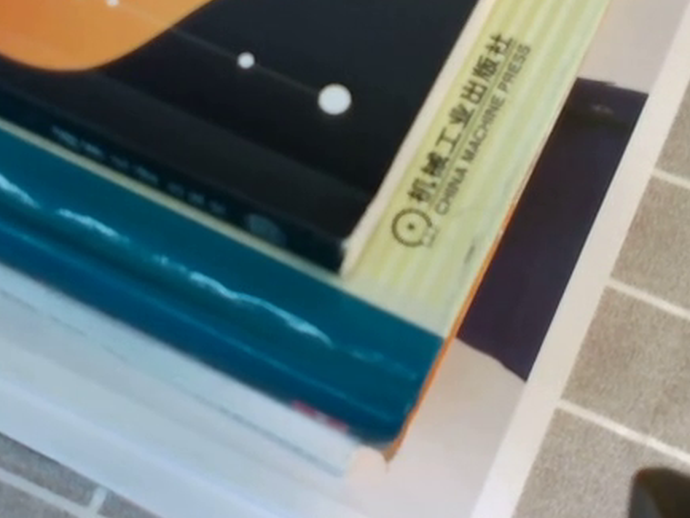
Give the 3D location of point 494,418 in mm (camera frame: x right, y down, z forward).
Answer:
(34, 36, 216)

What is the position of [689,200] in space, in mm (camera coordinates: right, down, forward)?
(103, -18, 294)

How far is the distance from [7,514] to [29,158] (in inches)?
5.04

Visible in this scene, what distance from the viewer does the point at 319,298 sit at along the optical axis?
149mm

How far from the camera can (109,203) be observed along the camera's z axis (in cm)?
15.0

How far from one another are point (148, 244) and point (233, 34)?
3.5 cm

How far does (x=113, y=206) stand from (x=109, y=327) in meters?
0.029

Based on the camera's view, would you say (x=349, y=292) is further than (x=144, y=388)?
No

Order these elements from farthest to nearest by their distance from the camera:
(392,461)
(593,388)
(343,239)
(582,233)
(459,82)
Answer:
(593,388)
(582,233)
(392,461)
(459,82)
(343,239)

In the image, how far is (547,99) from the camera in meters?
0.167

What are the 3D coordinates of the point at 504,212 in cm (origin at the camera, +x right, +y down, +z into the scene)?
(2.6, -0.8, 15.8)

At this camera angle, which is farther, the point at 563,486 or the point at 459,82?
the point at 563,486

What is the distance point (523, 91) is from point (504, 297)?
73 mm

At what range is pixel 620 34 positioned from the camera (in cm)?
26.2

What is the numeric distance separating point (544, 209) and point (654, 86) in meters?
0.048

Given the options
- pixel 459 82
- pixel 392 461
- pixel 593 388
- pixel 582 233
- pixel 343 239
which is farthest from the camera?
pixel 593 388

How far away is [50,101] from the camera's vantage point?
0.146 meters

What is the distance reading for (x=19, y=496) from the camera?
0.806 ft

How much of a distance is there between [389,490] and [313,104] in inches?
3.82

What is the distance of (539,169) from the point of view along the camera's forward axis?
24.4 cm

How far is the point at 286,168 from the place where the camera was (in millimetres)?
142

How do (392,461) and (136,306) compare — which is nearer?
(136,306)

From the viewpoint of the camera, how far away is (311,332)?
0.147 meters
